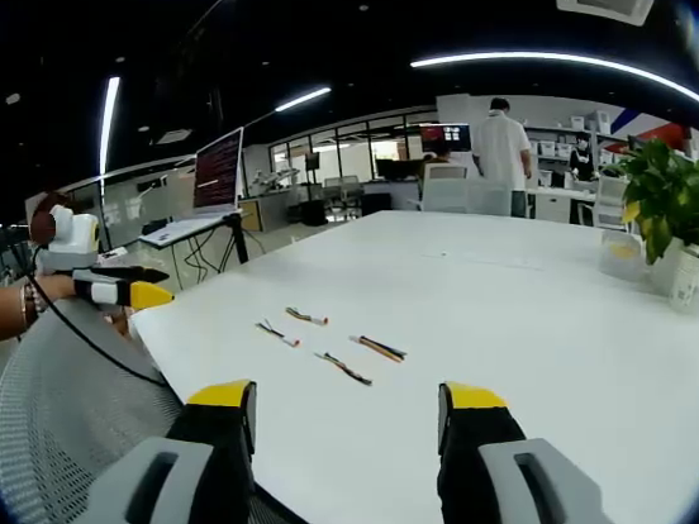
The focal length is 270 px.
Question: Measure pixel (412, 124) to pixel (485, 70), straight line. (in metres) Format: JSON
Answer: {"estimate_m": 2.22}

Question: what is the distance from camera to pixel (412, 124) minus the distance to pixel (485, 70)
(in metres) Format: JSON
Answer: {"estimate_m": 1.89}

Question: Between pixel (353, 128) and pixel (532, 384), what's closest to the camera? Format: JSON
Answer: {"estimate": "pixel (532, 384)"}

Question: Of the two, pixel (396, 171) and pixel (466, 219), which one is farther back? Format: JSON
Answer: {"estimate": "pixel (396, 171)"}

